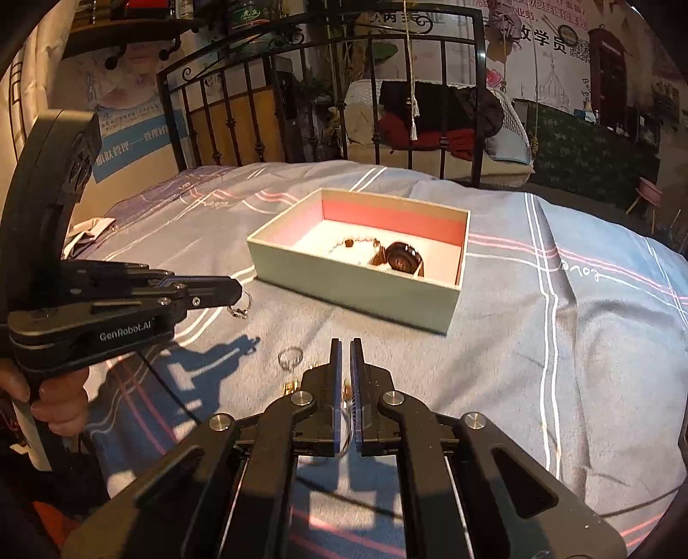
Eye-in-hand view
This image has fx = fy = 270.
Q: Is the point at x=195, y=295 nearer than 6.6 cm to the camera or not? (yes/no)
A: No.
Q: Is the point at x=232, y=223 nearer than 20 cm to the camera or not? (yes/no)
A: No.
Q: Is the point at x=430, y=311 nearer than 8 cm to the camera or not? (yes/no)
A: No.
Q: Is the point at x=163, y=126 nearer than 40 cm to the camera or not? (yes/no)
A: No.
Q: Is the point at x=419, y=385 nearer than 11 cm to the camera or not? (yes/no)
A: No.
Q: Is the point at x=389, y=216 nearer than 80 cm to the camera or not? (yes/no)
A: Yes.
